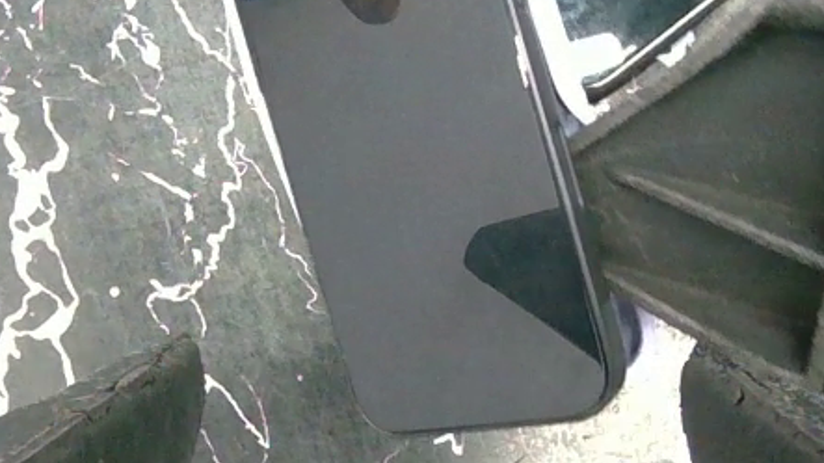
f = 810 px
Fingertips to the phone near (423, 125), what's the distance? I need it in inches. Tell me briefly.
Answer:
Estimated at 2.0 inches.
